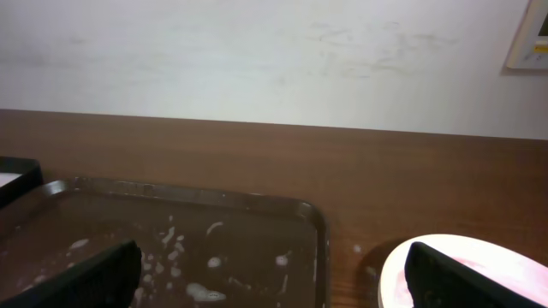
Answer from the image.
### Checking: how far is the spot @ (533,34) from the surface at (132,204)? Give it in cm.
71

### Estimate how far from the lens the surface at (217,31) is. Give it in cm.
57

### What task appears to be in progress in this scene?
Unclear; no object is visibly being held

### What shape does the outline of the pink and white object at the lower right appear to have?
Its visible outline is curved, suggesting a round shape.

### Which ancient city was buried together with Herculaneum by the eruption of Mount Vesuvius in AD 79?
The city of Pompeii was buried by that eruption.

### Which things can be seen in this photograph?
A dark tray with pale marks, a pink and white plate-like object, a brown surface, a pale wall, dark gripper fingers, a black and white object at the left edge and part of a pale object at the upper right are visible.

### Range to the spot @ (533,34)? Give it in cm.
48

